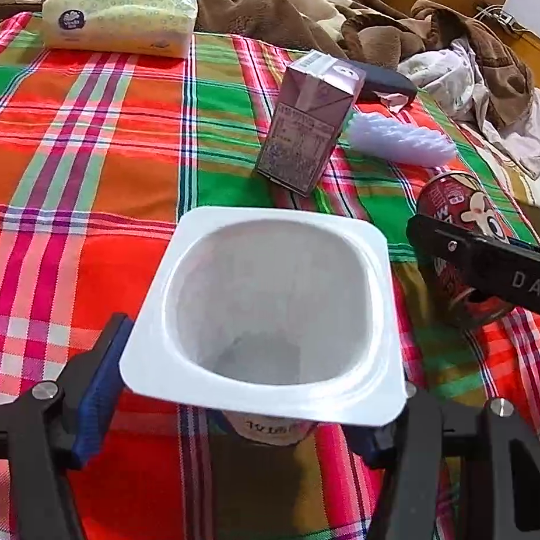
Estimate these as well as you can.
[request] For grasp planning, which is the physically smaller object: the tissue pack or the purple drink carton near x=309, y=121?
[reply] the purple drink carton
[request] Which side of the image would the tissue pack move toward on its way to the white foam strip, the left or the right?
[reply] right
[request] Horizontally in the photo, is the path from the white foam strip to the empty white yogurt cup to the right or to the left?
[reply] left
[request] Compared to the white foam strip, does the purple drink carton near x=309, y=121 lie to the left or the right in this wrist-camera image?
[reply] left
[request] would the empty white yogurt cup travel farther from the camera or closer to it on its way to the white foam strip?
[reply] farther
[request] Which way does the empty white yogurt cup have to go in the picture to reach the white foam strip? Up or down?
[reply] up
